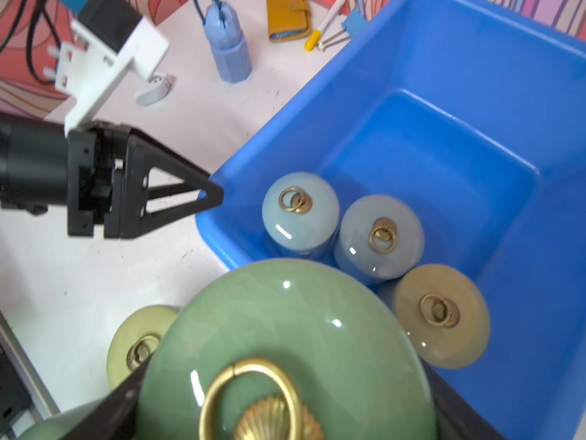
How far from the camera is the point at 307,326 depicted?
0.199ft

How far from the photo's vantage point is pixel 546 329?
192mm

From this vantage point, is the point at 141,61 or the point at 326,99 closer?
the point at 141,61

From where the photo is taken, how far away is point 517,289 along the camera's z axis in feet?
0.778

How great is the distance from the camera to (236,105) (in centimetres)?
42.0

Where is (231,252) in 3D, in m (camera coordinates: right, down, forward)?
(-0.053, 0.026, 0.210)

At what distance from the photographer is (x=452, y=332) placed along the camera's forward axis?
0.211 metres

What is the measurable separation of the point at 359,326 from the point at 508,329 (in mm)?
236

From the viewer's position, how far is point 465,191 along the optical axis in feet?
1.147

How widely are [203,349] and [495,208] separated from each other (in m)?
0.410

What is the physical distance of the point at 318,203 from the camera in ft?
0.832

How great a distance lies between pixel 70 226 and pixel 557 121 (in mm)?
503

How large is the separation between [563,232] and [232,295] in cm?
33.2

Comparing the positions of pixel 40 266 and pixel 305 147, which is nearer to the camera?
pixel 305 147

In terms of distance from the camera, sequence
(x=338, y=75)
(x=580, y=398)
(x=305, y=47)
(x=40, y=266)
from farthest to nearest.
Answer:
(x=305, y=47) → (x=40, y=266) → (x=338, y=75) → (x=580, y=398)

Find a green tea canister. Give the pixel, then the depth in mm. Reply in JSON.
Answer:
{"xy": [292, 324], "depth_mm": 60}

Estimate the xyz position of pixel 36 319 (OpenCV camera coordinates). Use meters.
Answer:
(-0.340, 0.123, 0.321)

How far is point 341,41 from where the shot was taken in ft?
1.499
